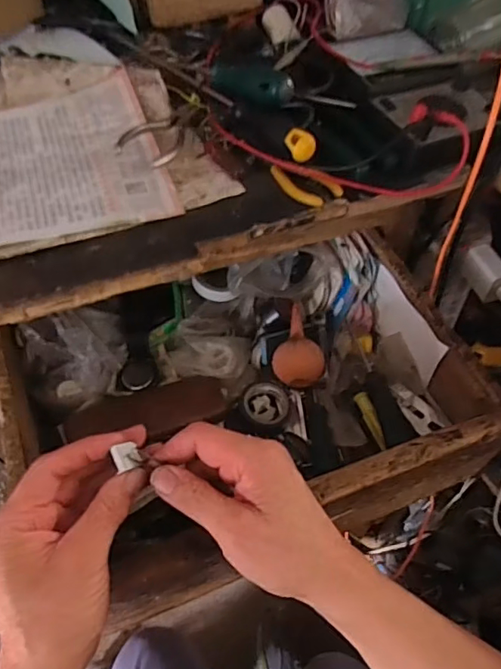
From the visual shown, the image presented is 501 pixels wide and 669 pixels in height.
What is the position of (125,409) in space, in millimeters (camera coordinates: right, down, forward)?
(-119, 71, 503)

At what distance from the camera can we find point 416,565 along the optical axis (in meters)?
0.938

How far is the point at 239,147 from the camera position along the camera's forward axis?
491mm

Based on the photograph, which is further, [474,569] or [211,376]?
[474,569]

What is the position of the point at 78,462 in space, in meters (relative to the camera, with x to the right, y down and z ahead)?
(-0.103, 0.076, 0.313)

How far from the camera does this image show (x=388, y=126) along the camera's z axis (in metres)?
0.464

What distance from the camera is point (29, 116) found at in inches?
20.57

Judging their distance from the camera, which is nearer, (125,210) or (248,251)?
(125,210)

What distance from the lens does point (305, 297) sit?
1.963 feet

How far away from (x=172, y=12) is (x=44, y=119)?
213 millimetres

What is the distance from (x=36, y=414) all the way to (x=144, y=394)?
0.103 m

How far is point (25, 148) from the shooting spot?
49.1 centimetres

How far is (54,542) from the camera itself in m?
0.297

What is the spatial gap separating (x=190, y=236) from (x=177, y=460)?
0.183 metres

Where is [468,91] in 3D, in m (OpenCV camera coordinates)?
(0.204, -0.226, 0.502)

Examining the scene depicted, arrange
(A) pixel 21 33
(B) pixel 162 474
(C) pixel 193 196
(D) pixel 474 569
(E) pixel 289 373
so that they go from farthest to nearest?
1. (D) pixel 474 569
2. (A) pixel 21 33
3. (E) pixel 289 373
4. (C) pixel 193 196
5. (B) pixel 162 474

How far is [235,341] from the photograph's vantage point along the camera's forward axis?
1.831ft

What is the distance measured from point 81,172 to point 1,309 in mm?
159

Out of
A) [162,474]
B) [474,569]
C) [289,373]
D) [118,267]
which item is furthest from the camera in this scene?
[474,569]

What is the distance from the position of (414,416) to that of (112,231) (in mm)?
324

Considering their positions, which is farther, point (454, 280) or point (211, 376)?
point (454, 280)

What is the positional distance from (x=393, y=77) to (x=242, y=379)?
32.0 cm

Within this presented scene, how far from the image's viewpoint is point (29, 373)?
0.505m
